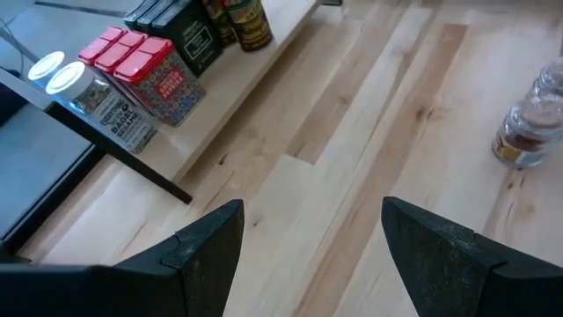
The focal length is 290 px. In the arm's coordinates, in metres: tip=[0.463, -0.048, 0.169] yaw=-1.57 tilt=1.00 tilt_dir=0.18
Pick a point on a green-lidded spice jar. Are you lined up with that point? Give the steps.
Green-lidded spice jar: pixel (255, 18)
Going straight down, the gripper lands at: (348, 296)
Error right in the image ≈ -0.068 m
Error up in the image ≈ 0.307 m
Image right, in the arm's axes = (cos(yaw), sin(yaw)) = (cos(-1.57), sin(-1.57)) = (0.001, -1.000)
Image up, in the arm's axes = (-sin(yaw), cos(yaw)) = (1.000, 0.001)
Move = error right × image right + error up × image up = -0.068 × (0.001, -1.000) + 0.307 × (1.000, 0.001) = (0.307, 0.068) m
Goal = tip + move = (0.463, -0.048) + (0.307, 0.068) = (0.770, 0.020) m
Distance to move = √(0.307² + 0.068²) = 0.314 m
Lined up (within 0.02 m)? 0.314 ≥ 0.02, so no
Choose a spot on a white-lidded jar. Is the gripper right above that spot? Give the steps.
White-lidded jar: pixel (91, 96)
Going straight down, the gripper lands at: (348, 296)
Error right in the image ≈ -0.225 m
Error up in the image ≈ 0.172 m
Image right, in the arm's axes = (cos(yaw), sin(yaw)) = (cos(-1.57), sin(-1.57)) = (0.001, -1.000)
Image up, in the arm's axes = (-sin(yaw), cos(yaw)) = (1.000, 0.001)
Move = error right × image right + error up × image up = -0.225 × (0.001, -1.000) + 0.172 × (1.000, 0.001) = (0.172, 0.225) m
Goal = tip + move = (0.463, -0.048) + (0.172, 0.225) = (0.635, 0.177) m
Distance to move = √(0.172² + 0.225²) = 0.283 m
Lined up (within 0.02 m)? 0.283 ≥ 0.02, so no
